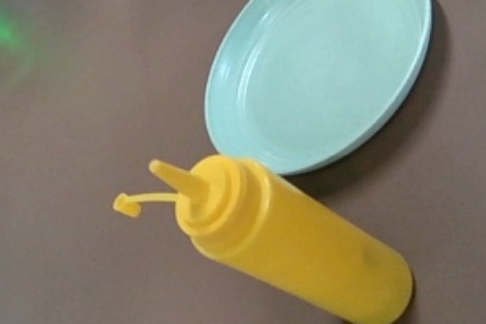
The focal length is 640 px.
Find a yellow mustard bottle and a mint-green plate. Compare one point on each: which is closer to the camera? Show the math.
Yellow mustard bottle: at (245, 215), depth ≈ 27.3 cm
Mint-green plate: at (319, 58), depth ≈ 48.4 cm
Compare the depths: 27.3 < 48.4
Closer: yellow mustard bottle
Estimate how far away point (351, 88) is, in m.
0.448
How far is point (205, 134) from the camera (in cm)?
54.5
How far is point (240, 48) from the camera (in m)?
0.540
